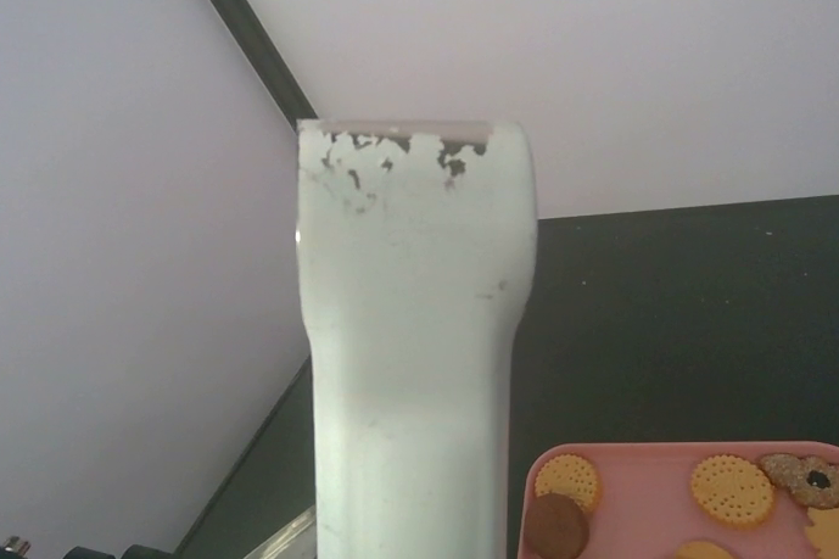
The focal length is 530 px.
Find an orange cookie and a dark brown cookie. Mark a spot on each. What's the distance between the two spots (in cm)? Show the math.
Orange cookie: at (732, 488), depth ≈ 33.8 cm
Dark brown cookie: at (557, 531), depth ≈ 35.8 cm
Gap in the image plane ≈ 11.4 cm
Depth gap = 35.8 − 33.8 = 2.0 cm
Straight-line distance = √(gap in the image plane² + depth gap²) = √(11.4² + 2.0²) = 11.6 cm
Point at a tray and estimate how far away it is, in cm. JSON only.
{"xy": [649, 516], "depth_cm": 35.7}
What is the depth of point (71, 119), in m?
0.531
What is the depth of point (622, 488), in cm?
37.9
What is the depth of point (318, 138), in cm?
5.6
